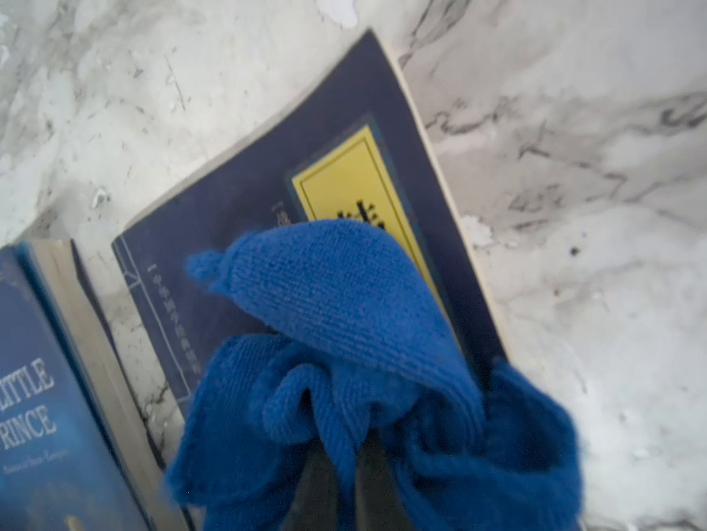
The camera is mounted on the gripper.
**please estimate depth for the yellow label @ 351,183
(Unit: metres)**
0.086 metres

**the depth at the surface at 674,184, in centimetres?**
8.4 centimetres

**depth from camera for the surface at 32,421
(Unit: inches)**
5.4 inches

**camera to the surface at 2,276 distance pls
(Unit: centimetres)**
11.8 centimetres

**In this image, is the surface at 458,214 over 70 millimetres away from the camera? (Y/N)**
Y

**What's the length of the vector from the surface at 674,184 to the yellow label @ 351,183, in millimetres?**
86 millimetres

